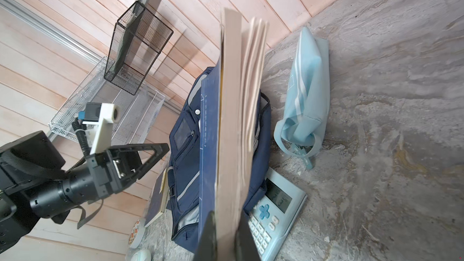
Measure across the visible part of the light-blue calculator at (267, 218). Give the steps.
Actual size ~ 6.4 cm
Endpoints: (252, 211), (289, 230)
Apparent size = sqrt((289 - 252)**2 + (230 - 211)**2) = 42 px
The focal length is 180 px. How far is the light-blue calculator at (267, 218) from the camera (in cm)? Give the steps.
Distance = focal length * actual size / apparent size = 180 * 6.4 / 42 = 27.4 cm
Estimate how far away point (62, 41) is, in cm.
77.0
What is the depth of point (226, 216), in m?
0.074
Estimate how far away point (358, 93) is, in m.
0.264
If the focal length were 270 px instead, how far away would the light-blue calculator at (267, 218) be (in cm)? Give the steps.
Distance = focal length * actual size / apparent size = 270 * 6.4 / 42 = 41.1 cm
